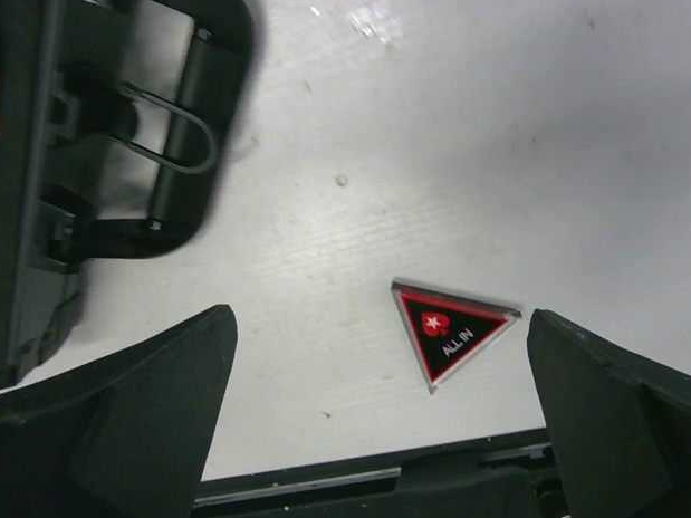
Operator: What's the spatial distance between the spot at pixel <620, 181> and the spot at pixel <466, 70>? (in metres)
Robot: 0.089
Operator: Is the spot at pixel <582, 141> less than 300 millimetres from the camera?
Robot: yep
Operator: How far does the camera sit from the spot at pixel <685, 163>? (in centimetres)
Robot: 20.7
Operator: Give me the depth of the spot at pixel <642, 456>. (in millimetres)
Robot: 79
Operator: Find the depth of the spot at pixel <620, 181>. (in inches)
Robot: 8.5
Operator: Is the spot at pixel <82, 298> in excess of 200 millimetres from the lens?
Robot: yep
